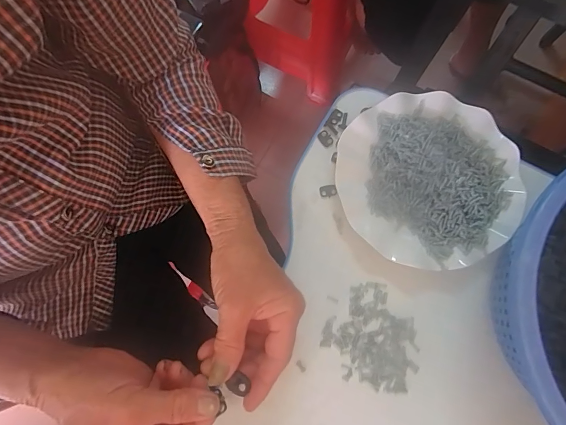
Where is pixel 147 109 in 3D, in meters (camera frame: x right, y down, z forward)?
(-0.132, -0.100, 0.335)

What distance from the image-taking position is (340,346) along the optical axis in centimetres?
34.0

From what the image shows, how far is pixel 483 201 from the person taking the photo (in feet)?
1.114

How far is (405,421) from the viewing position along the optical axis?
32.5 centimetres

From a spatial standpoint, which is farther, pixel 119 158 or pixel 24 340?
pixel 119 158

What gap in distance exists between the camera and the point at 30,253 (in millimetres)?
301

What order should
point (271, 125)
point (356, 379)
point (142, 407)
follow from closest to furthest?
1. point (142, 407)
2. point (356, 379)
3. point (271, 125)

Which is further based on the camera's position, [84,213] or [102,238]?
[102,238]

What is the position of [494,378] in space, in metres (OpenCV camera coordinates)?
(0.199, 0.156, 0.323)

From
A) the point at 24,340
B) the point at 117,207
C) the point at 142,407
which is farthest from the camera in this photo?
the point at 117,207

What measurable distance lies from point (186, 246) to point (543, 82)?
1.785 ft

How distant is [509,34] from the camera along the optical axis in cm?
43.7

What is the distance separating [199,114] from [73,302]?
26.9 centimetres

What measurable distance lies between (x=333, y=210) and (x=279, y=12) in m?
1.064

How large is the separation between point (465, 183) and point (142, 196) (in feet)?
1.113

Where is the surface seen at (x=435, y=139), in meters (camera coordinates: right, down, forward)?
(0.158, -0.075, 0.356)

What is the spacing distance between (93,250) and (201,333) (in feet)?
0.648

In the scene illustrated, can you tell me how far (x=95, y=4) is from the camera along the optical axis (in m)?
0.233

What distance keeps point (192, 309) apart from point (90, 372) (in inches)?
9.79

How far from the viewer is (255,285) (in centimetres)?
27.2

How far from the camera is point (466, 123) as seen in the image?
0.372 meters

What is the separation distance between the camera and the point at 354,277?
0.355 metres

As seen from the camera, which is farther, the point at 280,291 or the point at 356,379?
the point at 356,379
